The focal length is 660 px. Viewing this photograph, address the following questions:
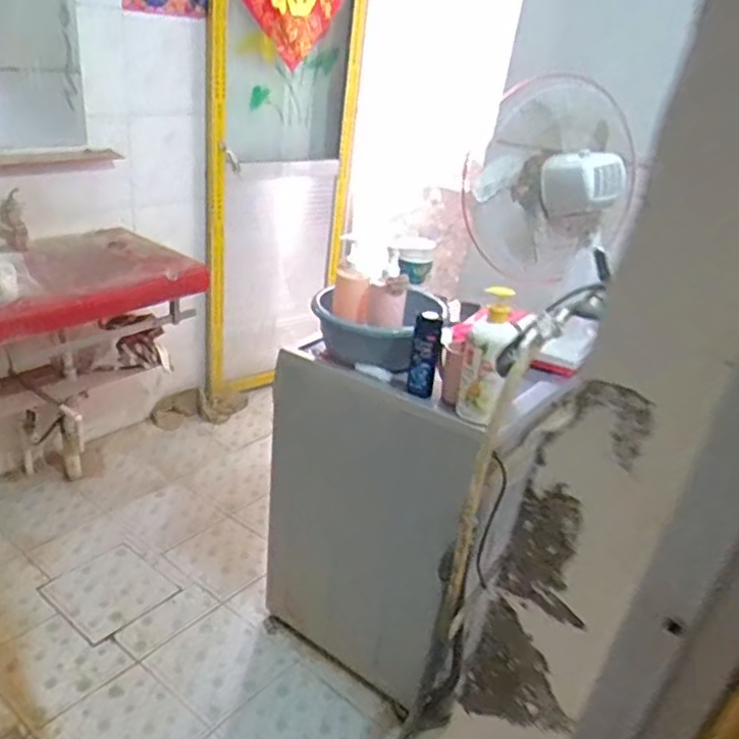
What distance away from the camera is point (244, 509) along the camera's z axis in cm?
235.4

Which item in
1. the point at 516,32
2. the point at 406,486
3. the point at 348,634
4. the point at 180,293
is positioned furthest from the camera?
the point at 516,32

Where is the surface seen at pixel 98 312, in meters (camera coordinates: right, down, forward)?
(-0.787, -0.160, 1.858)

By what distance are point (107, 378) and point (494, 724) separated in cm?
195.8

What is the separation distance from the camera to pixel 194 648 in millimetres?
1666

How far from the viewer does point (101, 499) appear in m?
2.27

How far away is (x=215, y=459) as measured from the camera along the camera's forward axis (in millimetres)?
2573

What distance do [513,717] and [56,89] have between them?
7.766ft

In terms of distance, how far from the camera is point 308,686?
1.62 metres

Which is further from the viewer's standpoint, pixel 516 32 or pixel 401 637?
pixel 516 32

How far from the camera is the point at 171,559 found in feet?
6.42

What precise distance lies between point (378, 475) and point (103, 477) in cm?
145.5

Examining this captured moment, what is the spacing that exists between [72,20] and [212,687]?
6.526 feet

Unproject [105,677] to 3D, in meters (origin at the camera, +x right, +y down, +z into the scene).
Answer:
(-0.677, 0.790, 1.546)

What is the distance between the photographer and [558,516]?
52.4cm

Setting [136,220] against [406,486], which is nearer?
[406,486]

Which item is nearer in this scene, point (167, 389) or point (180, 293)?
point (180, 293)

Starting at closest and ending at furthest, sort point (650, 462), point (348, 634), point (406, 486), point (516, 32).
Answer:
1. point (650, 462)
2. point (406, 486)
3. point (348, 634)
4. point (516, 32)

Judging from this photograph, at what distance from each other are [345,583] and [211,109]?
72.20 inches

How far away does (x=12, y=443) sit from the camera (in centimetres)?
218.7

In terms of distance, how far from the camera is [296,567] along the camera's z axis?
5.543ft

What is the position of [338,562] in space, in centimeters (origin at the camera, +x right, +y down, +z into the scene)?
(-7.7, 47.1, 155.1)

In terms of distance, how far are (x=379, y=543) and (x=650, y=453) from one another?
1015mm
